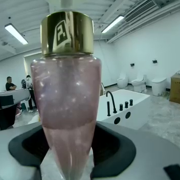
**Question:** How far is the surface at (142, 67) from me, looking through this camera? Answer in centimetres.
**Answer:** 297 cm.

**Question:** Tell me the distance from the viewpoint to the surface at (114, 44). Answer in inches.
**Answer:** 153 in.

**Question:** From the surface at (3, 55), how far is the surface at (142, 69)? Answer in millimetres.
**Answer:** 6127 mm.

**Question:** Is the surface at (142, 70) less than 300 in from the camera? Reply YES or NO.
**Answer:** YES.

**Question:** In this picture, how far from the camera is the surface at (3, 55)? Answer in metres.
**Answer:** 1.89 m.

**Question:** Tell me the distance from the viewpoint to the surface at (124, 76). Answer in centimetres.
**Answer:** 372 cm.

